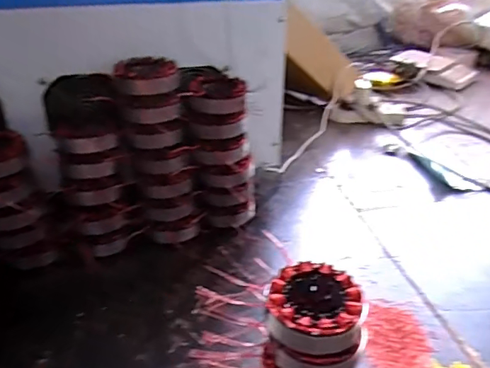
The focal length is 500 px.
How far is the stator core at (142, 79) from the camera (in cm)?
70.6
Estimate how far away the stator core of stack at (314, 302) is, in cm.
45.7
